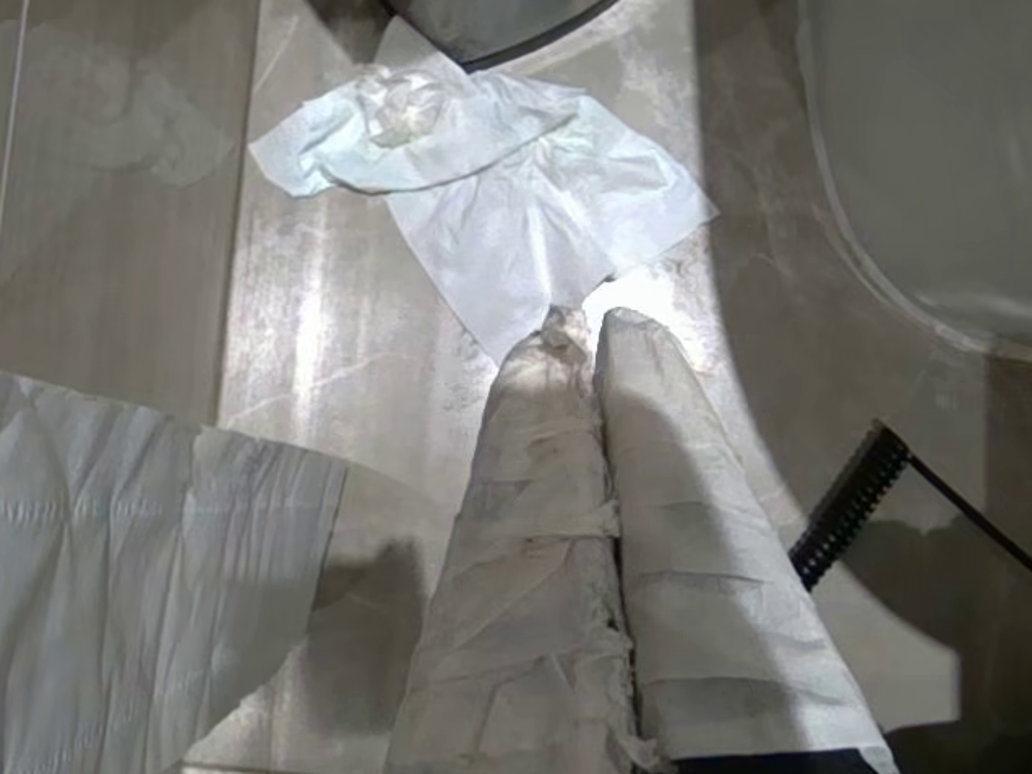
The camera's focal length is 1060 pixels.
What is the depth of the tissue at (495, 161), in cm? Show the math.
True span ≈ 13.6 cm
Endpoints: (418, 259), (558, 84)
Span in the image = sqrt((558 - 418)^2 + (259 - 84)^2) = 224 px
Depth = focal length * true span / span in the image = 1060 * 13.6 / 224 = 64.4 cm
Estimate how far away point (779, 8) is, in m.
0.665
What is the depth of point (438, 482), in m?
0.649
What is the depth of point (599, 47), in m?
0.658
